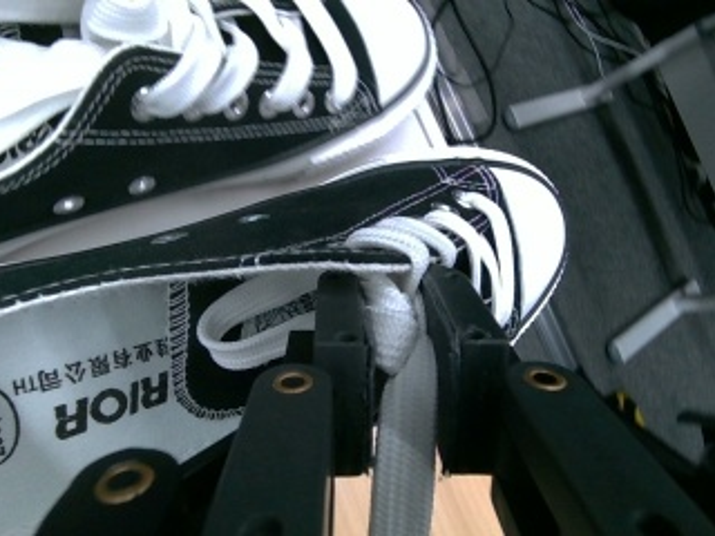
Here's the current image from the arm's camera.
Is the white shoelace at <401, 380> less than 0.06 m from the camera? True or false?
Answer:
false
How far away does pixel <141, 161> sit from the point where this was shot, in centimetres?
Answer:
14.5 cm
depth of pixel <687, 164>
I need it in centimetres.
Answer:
176.7 cm
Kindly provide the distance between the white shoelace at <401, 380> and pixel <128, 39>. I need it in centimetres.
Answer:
11.9 cm
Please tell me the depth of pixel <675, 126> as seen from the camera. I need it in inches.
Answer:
68.7 in
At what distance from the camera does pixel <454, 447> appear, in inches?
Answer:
3.0 in
